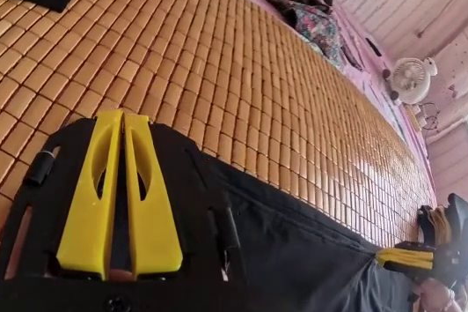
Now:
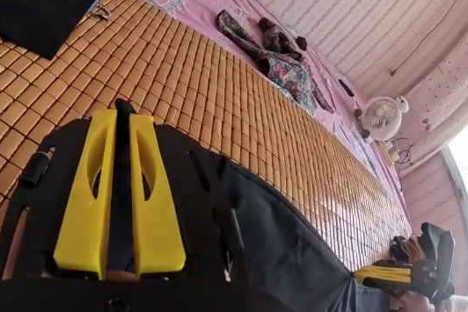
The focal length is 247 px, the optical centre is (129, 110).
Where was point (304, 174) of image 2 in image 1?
[337, 133]
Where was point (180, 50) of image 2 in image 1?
[202, 0]
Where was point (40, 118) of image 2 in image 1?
[52, 73]
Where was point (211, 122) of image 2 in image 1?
[240, 74]
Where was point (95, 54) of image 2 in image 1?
[110, 4]
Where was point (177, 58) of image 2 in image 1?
[199, 8]
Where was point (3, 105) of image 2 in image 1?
[12, 62]
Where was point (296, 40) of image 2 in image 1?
out of view
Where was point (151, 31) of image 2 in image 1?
out of view
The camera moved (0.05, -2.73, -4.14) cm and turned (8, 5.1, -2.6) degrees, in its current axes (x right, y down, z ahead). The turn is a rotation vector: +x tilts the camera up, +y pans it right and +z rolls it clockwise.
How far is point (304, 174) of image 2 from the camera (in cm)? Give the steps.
In image 1: (337, 133)
Lens distortion: too large to triangulate
Depth by eye ≈ 65.0 cm
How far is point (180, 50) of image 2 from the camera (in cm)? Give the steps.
In image 1: (202, 0)
Lens distortion: too large to triangulate
Depth by eye ≈ 75.3 cm
